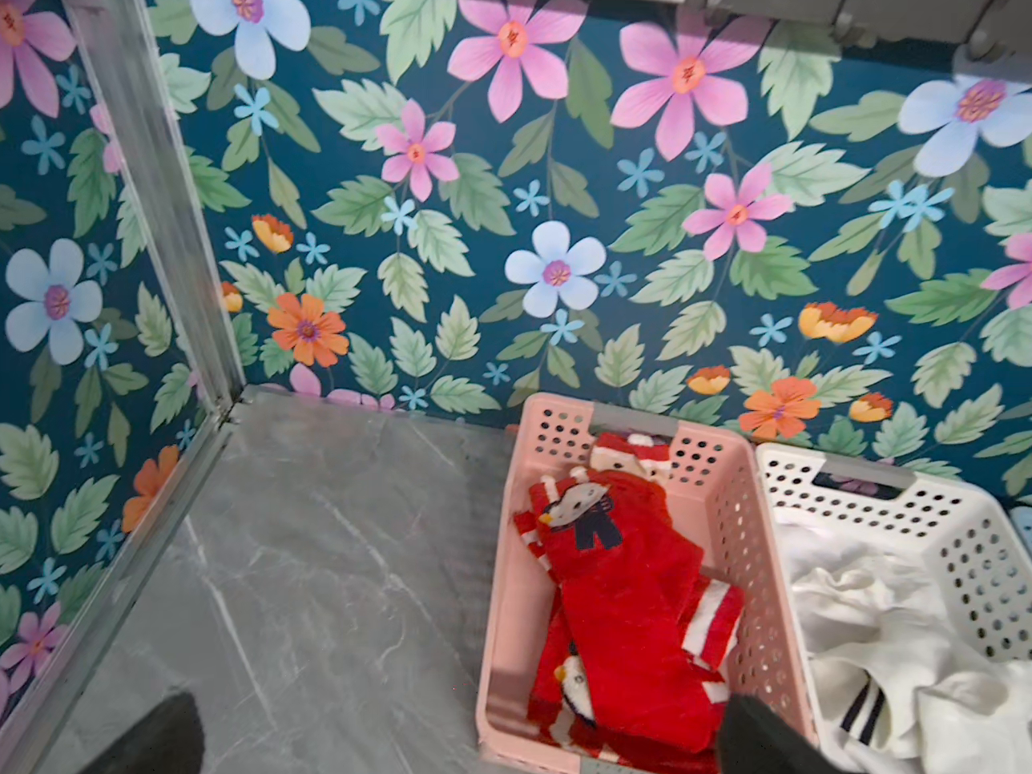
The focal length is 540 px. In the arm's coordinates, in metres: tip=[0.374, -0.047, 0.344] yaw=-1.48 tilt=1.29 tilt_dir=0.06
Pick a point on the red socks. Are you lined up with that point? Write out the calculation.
Red socks: pixel (627, 609)
Spot straight below the gripper: below the image
Offset right in the image: about 0.143 m
Offset up in the image: about 0.169 m
Image right, in the arm's axes = (cos(yaw), sin(yaw)) = (cos(-1.48), sin(-1.48)) = (0.091, -0.996)
Image up, in the arm's axes = (-sin(yaw), cos(yaw)) = (0.996, 0.091)
Move = offset right * image right + offset up * image up = 0.143 * (0.091, -0.996) + 0.169 * (0.996, 0.091) = (0.181, -0.127) m
Target = tip + move = (0.374, -0.047) + (0.181, -0.127) = (0.555, -0.174) m
Length of the move = sqrt(0.181^2 + (-0.127)^2) = 0.221 m
Lined up (within 0.02 m)? 0.221 >= 0.02, so no
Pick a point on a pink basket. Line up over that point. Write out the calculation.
Pink basket: pixel (497, 601)
Spot straight below the gripper: below the image
Offset right in the image: about 0.043 m
Offset up in the image: about 0.165 m
Image right, in the arm's axes = (cos(yaw), sin(yaw)) = (cos(-1.48), sin(-1.48)) = (0.091, -0.996)
Image up, in the arm's axes = (-sin(yaw), cos(yaw)) = (0.996, 0.091)
Move = offset right * image right + offset up * image up = 0.043 * (0.091, -0.996) + 0.165 * (0.996, 0.091) = (0.168, -0.028) m
Target = tip + move = (0.374, -0.047) + (0.168, -0.028) = (0.542, -0.075) m
Length of the move = sqrt(0.168^2 + (-0.028)^2) = 0.170 m
Lined up before moving (within 0.02 m)? 0.170 >= 0.02, so no
